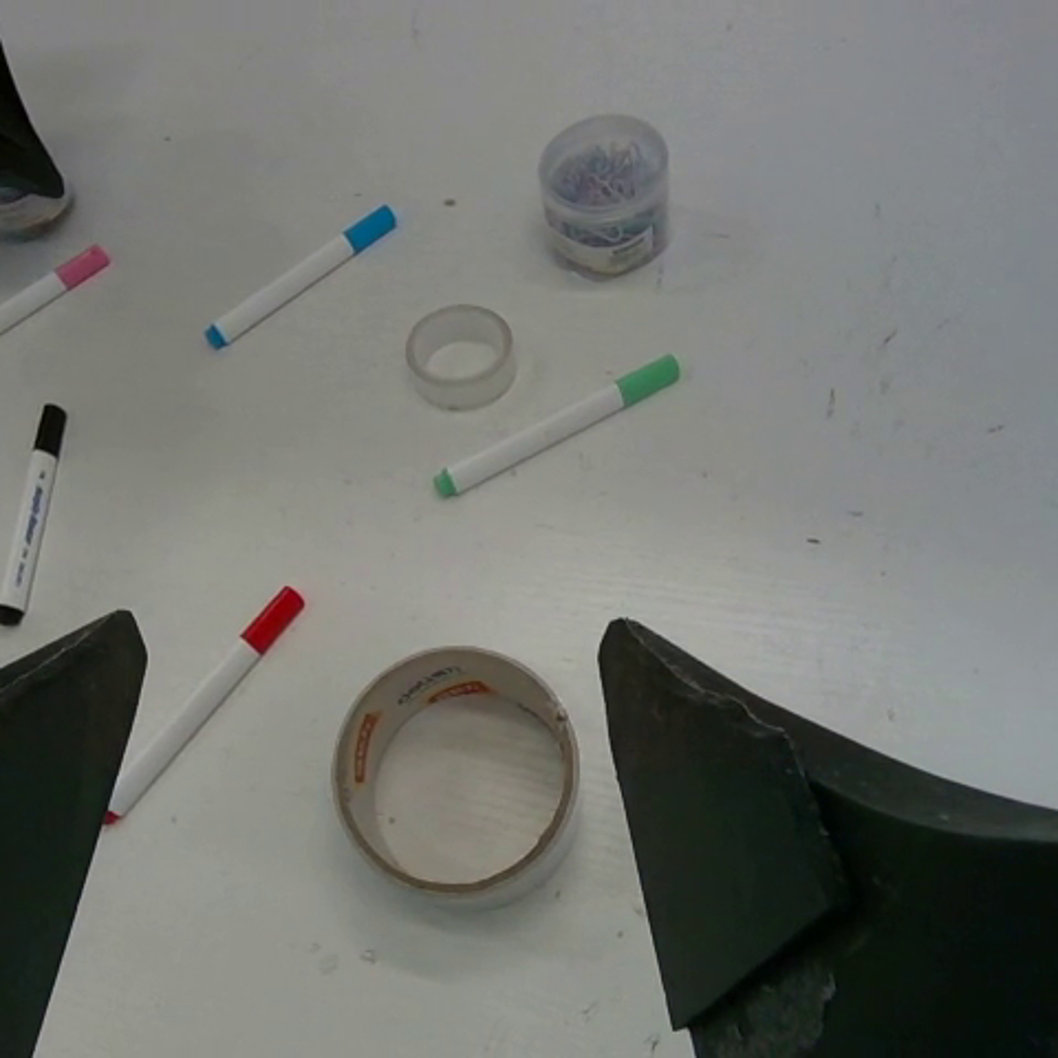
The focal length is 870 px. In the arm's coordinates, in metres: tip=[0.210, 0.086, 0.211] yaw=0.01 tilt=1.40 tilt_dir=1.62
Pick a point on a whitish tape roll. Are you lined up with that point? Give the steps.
Whitish tape roll: at (437, 677)
Where the gripper would land if lowered straight down: (502, 844)
Offset right in the image ≈ -0.019 m
Offset up in the image ≈ 0.057 m
Image right, in the arm's axes = (cos(yaw), sin(yaw)) = (cos(0.01), sin(0.01)) = (1.000, 0.010)
Image up, in the arm's axes = (-sin(yaw), cos(yaw)) = (-0.010, 1.000)
Move = offset right × image right + offset up × image up = -0.019 × (1.000, 0.010) + 0.057 × (-0.010, 1.000) = (-0.020, 0.057) m
Goal = tip + move = (0.210, 0.086) + (-0.020, 0.057) = (0.190, 0.143) m
Distance to move = √((-0.020)² + 0.057²) = 0.060 m
Lined up (within 0.02 m)? 0.060 ≥ 0.02, so no
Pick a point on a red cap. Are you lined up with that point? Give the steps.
Red cap: at (285, 607)
Where the gripper would land if lowered straight down: (502, 844)
Offset right in the image ≈ -0.090 m
Offset up in the image ≈ 0.100 m
Image right, in the arm's axes = (cos(yaw), sin(yaw)) = (cos(0.01), sin(0.01)) = (1.000, 0.010)
Image up, in the arm's axes = (-sin(yaw), cos(yaw)) = (-0.010, 1.000)
Move = offset right × image right + offset up × image up = -0.090 × (1.000, 0.010) + 0.100 × (-0.010, 1.000) = (-0.091, 0.099) m
Goal = tip + move = (0.210, 0.086) + (-0.091, 0.099) = (0.119, 0.185) m
Distance to move = √((-0.091)² + 0.099²) = 0.134 m
Lined up (within 0.02 m)? 0.134 ≥ 0.02, so no
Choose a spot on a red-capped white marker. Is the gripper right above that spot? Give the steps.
Red-capped white marker: at (252, 644)
Where the gripper would land if lowered straight down: (502, 844)
Offset right in the image ≈ -0.103 m
Offset up in the image ≈ 0.083 m
Image right, in the arm's axes = (cos(yaw), sin(yaw)) = (cos(0.01), sin(0.01)) = (1.000, 0.010)
Image up, in the arm's axes = (-sin(yaw), cos(yaw)) = (-0.010, 1.000)
Move = offset right × image right + offset up × image up = -0.103 × (1.000, 0.010) + 0.083 × (-0.010, 1.000) = (-0.104, 0.082) m
Goal = tip + move = (0.210, 0.086) + (-0.104, 0.082) = (0.106, 0.168) m
Distance to move = √((-0.104)² + 0.082²) = 0.132 m
Lined up (within 0.02 m)? 0.132 ≥ 0.02, so no
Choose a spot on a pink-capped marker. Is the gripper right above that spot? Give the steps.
Pink-capped marker: at (89, 263)
Where the gripper would land if lowered straight down: (502, 844)
Offset right in the image ≈ -0.228 m
Offset up in the image ≈ 0.330 m
Image right, in the arm's axes = (cos(yaw), sin(yaw)) = (cos(0.01), sin(0.01)) = (1.000, 0.010)
Image up, in the arm's axes = (-sin(yaw), cos(yaw)) = (-0.010, 1.000)
Move = offset right × image right + offset up × image up = -0.228 × (1.000, 0.010) + 0.330 × (-0.010, 1.000) = (-0.231, 0.328) m
Goal = tip + move = (0.210, 0.086) + (-0.231, 0.328) = (-0.021, 0.414) m
Distance to move = √((-0.231)² + 0.328²) = 0.401 m
Lined up (within 0.02 m)? 0.401 ≥ 0.02, so no
